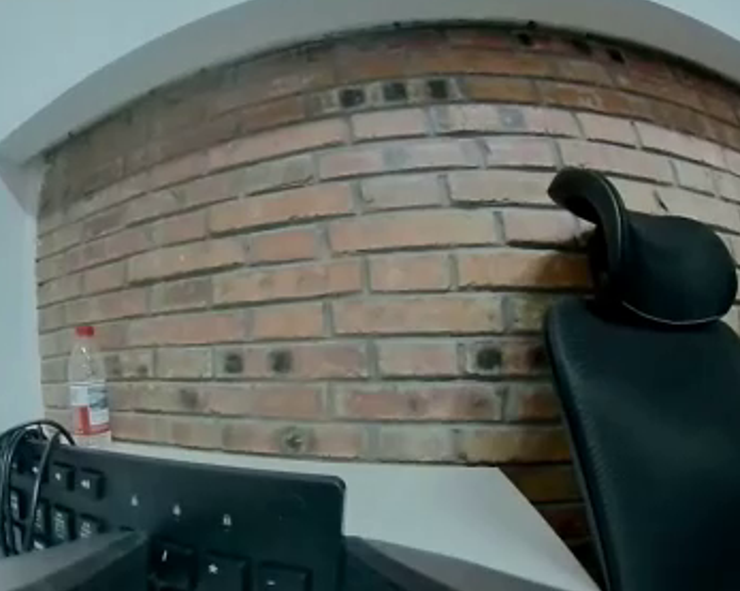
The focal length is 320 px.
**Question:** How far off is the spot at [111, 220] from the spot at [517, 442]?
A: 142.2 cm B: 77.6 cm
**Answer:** B

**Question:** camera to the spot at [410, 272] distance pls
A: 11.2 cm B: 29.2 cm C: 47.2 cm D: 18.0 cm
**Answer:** C

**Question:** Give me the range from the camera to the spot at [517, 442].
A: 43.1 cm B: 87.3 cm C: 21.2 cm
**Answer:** A

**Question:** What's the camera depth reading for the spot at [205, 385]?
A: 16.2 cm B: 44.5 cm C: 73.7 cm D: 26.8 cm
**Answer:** B

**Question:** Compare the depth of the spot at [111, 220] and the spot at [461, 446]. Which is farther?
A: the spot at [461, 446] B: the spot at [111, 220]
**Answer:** B

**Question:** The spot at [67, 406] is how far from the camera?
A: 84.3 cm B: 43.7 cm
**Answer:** B

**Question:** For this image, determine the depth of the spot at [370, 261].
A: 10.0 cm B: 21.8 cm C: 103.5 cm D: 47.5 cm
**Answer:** D

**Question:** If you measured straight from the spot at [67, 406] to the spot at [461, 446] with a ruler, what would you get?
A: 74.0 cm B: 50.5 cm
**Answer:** A

